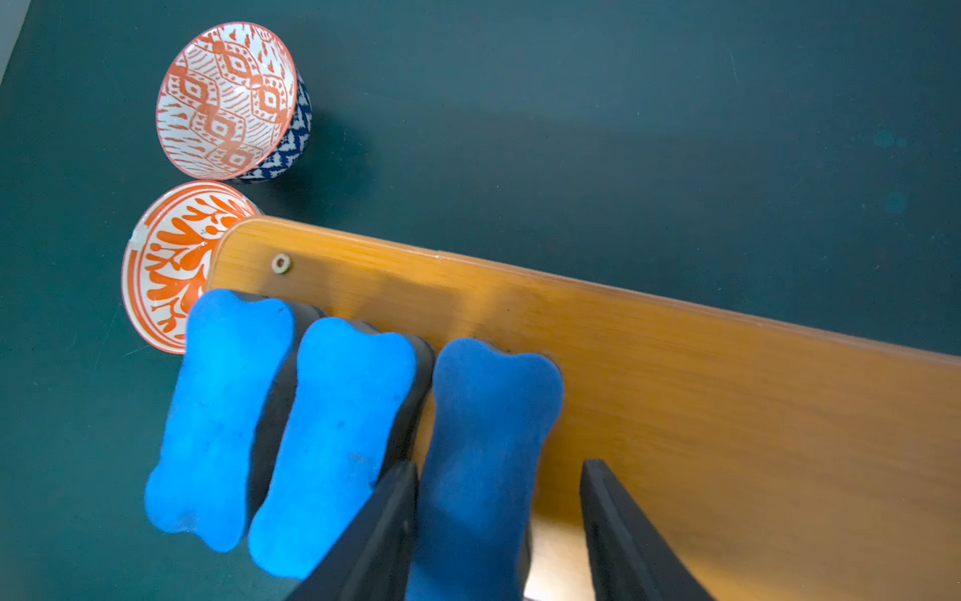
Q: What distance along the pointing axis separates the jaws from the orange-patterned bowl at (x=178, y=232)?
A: 18.3 cm or so.
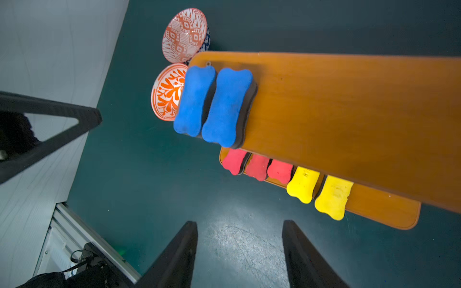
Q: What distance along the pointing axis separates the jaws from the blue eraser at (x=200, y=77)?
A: 12.0 cm or so.
